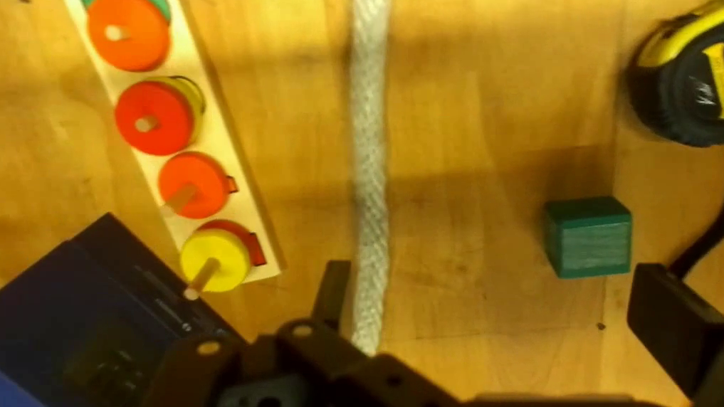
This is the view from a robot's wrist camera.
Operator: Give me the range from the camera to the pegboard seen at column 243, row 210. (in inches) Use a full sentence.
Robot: The camera is separated from the pegboard seen at column 243, row 210 by 11.6 in.
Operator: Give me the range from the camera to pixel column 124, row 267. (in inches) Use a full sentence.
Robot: The camera is separated from pixel column 124, row 267 by 11.8 in.
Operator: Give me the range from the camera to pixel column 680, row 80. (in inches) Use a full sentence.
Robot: The camera is separated from pixel column 680, row 80 by 9.2 in.
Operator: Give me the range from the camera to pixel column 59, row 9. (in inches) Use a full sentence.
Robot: The camera is separated from pixel column 59, row 9 by 10.9 in.
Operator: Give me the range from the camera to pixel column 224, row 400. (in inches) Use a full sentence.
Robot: The camera is separated from pixel column 224, row 400 by 3.9 in.
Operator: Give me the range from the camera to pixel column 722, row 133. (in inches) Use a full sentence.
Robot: The camera is separated from pixel column 722, row 133 by 9.5 in.
